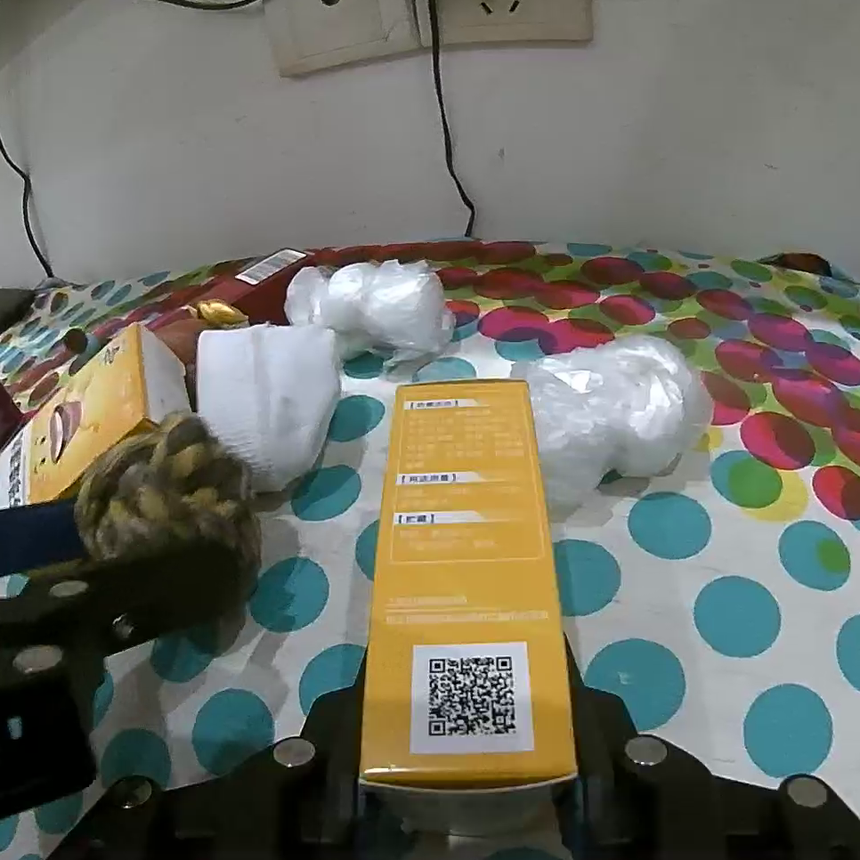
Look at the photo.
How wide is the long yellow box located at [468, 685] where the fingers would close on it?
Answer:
2.9 cm.
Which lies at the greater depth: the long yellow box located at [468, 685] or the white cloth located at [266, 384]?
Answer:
The white cloth.
